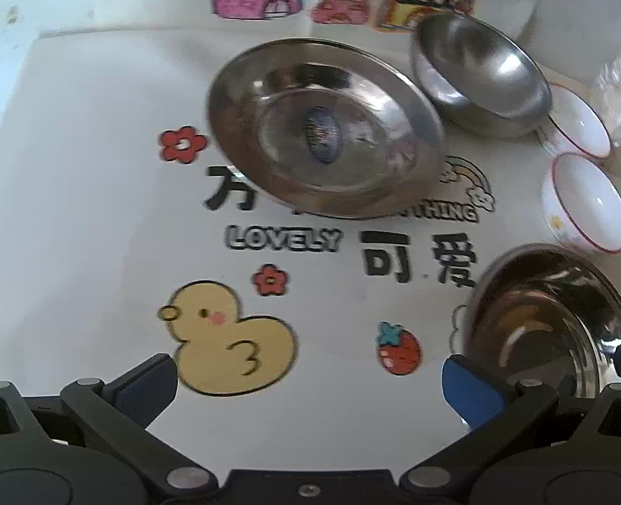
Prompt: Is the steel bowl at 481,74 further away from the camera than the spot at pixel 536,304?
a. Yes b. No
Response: a

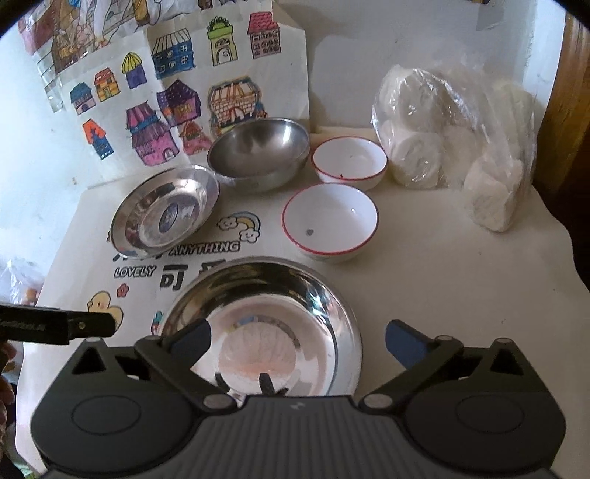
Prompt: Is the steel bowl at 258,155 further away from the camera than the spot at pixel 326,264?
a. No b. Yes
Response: b

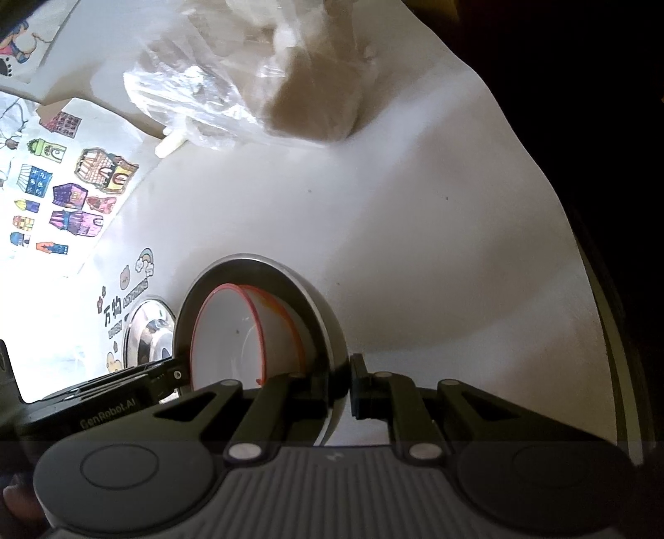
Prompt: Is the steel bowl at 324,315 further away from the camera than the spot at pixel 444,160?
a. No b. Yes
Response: a

